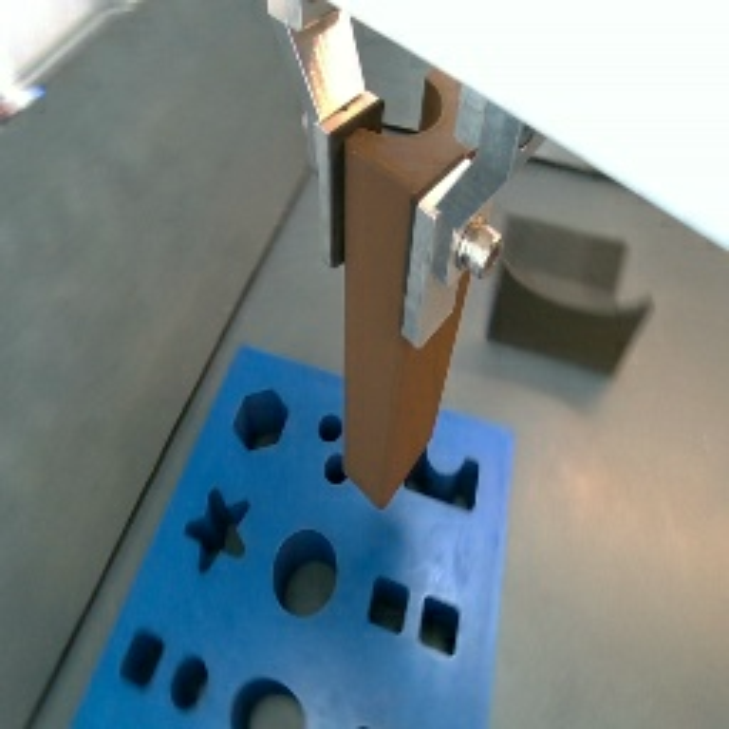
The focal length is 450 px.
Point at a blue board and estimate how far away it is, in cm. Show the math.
Location: (209, 627)
Endpoints: (155, 538), (501, 571)
Size in pixels = √((501 - 155)² + (571 - 538)²) = 348 px
Real size ≈ 23.3 cm
Distance = focal length × real size / size in pixels = 450 × 23.3 / 348 = 30.1 cm
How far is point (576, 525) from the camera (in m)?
0.350
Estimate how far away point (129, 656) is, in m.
0.277
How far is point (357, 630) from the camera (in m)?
0.275
